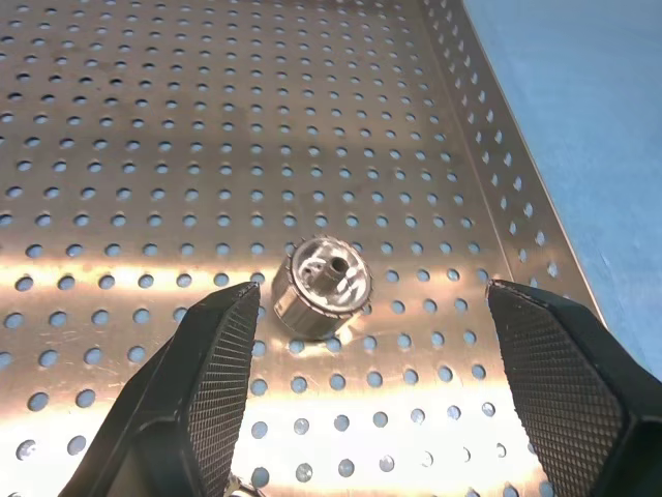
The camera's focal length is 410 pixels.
For this image, is the camera closer to the spot at pixel (204, 349) or not, when compared with the roller at (322, 288)? (yes/no) -> yes
Quick one: depth of the spot at pixel (325, 32)? Tell me briefly. -> Estimated at 29.1cm.
Depth of the spot at pixel (423, 346) from the viewer? Tell me briefly. -> Approximately 18.6cm.
Please estimate how far the roller at (322, 288) lies from the spot at pixel (164, 304). Tell me briefly. -> Estimated: 7.3cm.
does the camera sit more than 30cm from the spot at pixel (166, 59)
(yes/no) -> no
